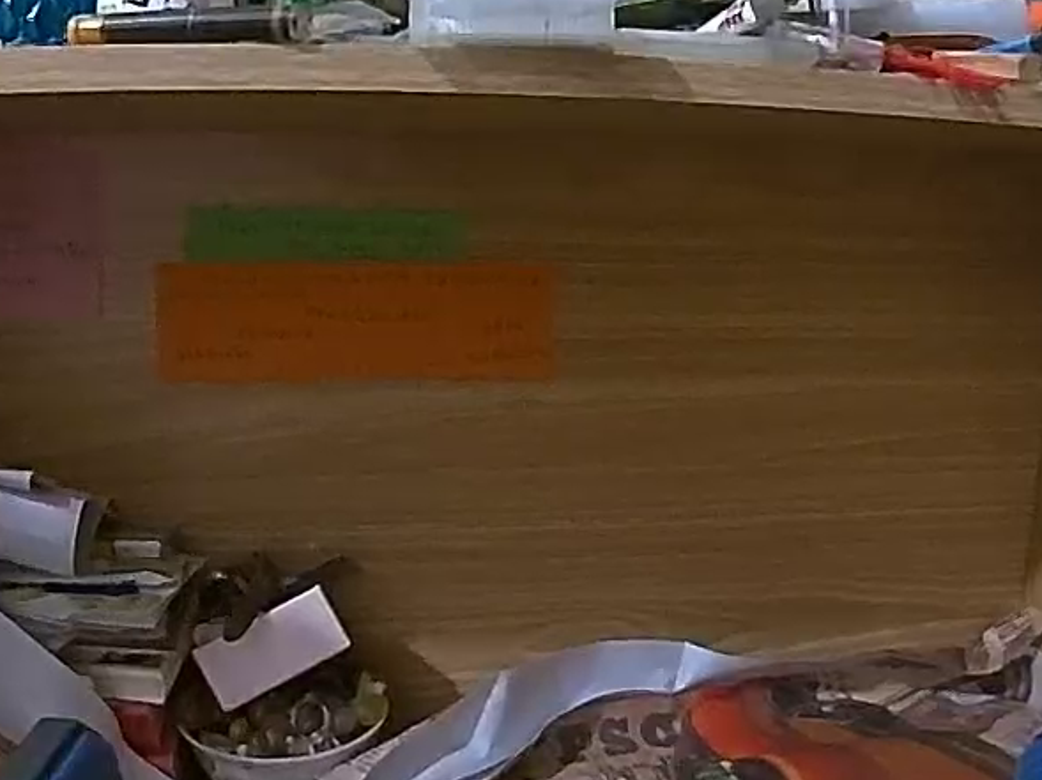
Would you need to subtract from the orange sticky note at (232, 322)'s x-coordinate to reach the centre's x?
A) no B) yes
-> A) no
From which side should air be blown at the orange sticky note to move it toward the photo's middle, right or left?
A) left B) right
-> A) left
